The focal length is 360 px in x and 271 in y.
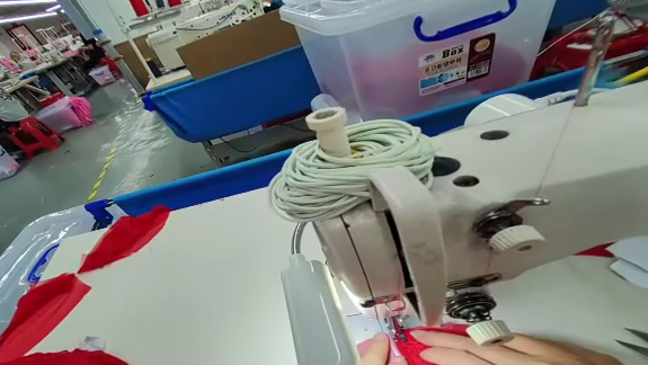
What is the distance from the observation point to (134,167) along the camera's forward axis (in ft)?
10.23

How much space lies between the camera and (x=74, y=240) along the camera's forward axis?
531 mm

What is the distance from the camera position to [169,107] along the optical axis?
5.008 ft

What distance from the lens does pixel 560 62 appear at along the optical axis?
6.029ft

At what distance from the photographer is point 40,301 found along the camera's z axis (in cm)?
40.3

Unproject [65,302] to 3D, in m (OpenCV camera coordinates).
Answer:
(-0.342, 0.211, 0.399)

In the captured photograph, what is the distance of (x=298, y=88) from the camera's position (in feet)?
6.06

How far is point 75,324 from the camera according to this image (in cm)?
36.4

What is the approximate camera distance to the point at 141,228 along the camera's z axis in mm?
535

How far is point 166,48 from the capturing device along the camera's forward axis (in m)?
1.78

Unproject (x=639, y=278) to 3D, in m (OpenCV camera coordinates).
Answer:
(0.248, 0.105, 0.330)

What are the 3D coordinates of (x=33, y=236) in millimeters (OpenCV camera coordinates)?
(-796, 187, 841)
